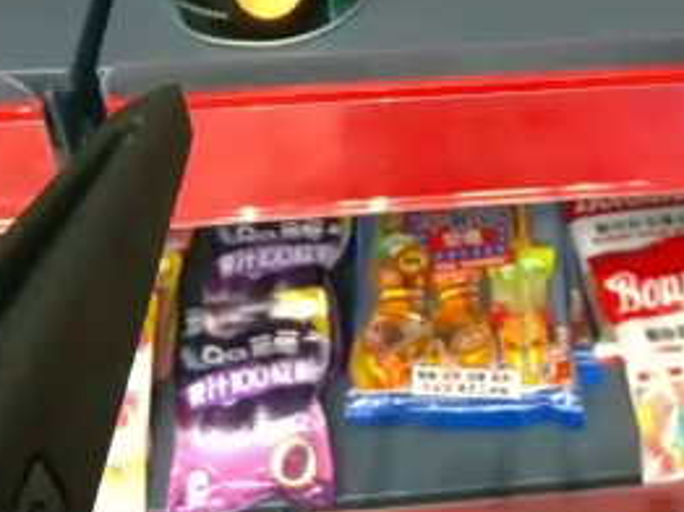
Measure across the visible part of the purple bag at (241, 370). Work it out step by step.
Physical size ≈ 10.3 cm
Edges: (178, 367), (324, 376)
Apparent size = √((324 - 178)² + (376 - 367)²) = 146 px
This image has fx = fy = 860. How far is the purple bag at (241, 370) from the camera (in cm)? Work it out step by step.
Depth = focal length × physical size / apparent size = 860 × 10.3 / 146 = 60.7 cm
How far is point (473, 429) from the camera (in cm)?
57.9
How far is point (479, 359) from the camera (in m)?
0.584
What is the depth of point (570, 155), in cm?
25.0
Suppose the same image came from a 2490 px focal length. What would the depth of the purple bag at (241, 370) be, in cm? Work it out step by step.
Depth = focal length × physical size / apparent size = 2490 × 10.3 / 146 = 175.7 cm
